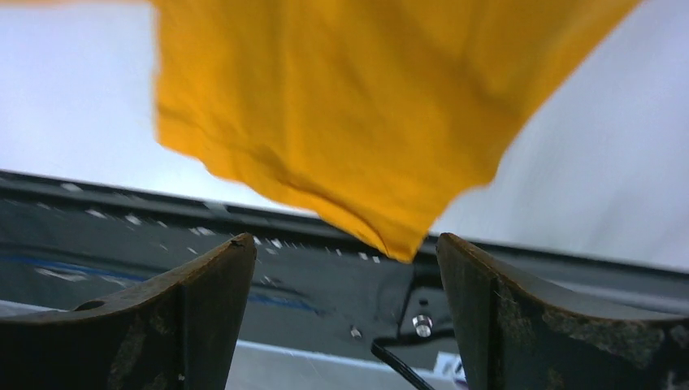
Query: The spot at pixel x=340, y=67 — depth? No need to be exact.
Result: about 15 cm
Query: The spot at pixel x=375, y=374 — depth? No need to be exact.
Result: about 30 cm
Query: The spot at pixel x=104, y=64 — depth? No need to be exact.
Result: about 17 cm
